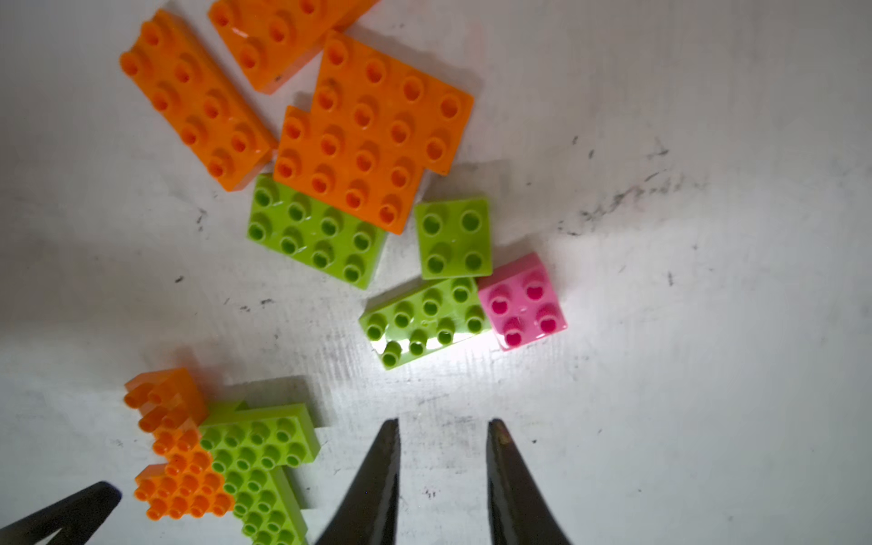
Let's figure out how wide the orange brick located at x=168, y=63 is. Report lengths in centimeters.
3.2 cm
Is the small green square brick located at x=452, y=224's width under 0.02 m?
no
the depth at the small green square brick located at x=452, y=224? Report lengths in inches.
5.2 in
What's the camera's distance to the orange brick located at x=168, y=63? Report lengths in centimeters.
13.3 cm
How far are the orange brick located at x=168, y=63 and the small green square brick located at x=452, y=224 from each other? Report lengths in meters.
0.141 m
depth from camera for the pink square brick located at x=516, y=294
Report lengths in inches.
5.5 in
